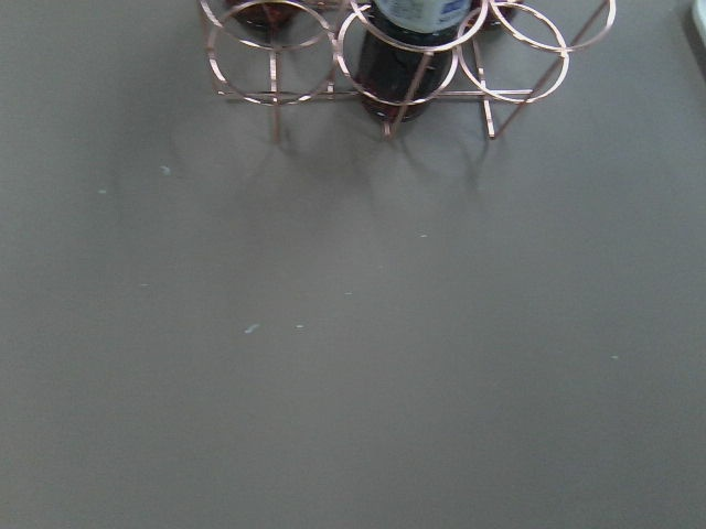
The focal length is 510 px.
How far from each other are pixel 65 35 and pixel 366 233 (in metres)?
0.278

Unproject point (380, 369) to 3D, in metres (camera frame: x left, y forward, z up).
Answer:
(-0.019, 0.365, -0.073)

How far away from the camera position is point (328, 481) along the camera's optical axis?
341 mm

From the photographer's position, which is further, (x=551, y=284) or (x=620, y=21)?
(x=620, y=21)

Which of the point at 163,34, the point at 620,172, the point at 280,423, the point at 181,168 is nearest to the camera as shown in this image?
the point at 280,423

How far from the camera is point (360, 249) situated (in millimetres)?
385

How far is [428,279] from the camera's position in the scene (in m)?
0.387

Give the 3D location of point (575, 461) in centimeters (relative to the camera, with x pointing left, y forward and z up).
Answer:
(-16.0, 36.9, -14.0)

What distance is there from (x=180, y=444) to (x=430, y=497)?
0.171 meters

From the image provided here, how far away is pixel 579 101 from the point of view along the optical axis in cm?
44.7

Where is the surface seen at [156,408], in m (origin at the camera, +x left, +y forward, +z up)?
(0.130, 0.337, -0.093)

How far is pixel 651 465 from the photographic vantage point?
1.235 ft

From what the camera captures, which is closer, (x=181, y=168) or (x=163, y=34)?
(x=181, y=168)

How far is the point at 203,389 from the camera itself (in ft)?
1.130

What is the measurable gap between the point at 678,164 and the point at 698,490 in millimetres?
266

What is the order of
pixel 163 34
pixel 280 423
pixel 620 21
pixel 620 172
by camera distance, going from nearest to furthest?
1. pixel 280 423
2. pixel 163 34
3. pixel 620 172
4. pixel 620 21

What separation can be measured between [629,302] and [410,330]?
18.0 centimetres

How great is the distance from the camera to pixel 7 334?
335 millimetres

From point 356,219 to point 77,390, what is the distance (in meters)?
0.223

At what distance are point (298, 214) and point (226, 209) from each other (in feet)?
0.172

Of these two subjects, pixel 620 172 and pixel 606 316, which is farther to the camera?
pixel 620 172

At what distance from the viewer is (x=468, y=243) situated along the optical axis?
399mm

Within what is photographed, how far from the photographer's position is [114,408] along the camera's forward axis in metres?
0.334
